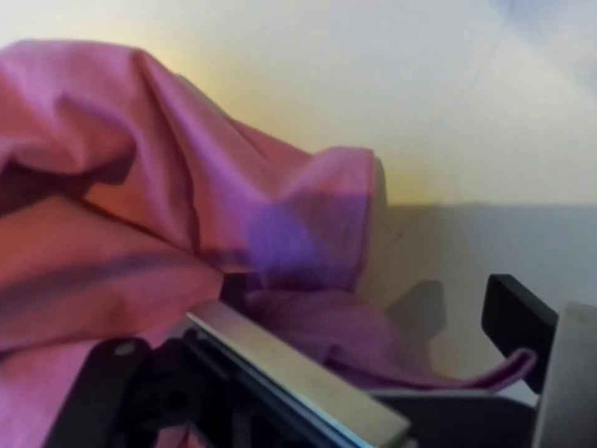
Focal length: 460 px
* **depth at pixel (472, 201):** 0.18 m
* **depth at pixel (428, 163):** 0.18 m
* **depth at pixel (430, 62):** 0.17 m
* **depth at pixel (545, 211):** 0.18 m
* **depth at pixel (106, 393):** 0.09 m
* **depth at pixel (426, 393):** 0.10 m
